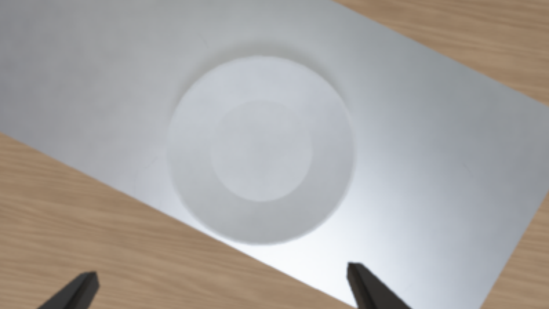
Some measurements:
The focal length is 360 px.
In the plane perpendicular to the gripper's axis, the tool must move to align with the point at (460, 32) by 206 mm to the right and 60 mm up.
Laterally, the plate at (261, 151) lies away from the gripper tips by 22 mm to the right.
With respect to the fingers, the point at (429, 192) is located on the right.
The along-axis distance from the fingertips to the plate works out to 225 mm.
